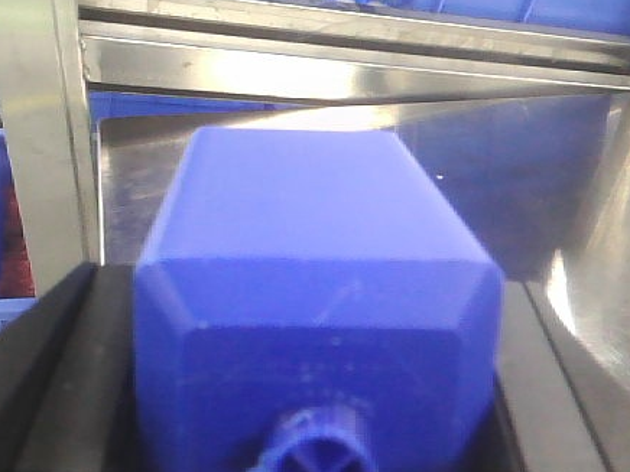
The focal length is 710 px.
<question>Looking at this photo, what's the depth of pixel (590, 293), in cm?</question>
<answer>48.4 cm.</answer>
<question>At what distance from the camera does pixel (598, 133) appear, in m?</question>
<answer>0.649 m.</answer>
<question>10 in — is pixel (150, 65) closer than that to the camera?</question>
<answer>No.</answer>
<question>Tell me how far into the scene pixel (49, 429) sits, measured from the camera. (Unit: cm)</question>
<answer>8.3 cm.</answer>
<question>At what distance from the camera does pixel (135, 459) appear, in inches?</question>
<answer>3.5 in.</answer>
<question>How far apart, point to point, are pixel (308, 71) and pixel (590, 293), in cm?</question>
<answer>28.5 cm.</answer>
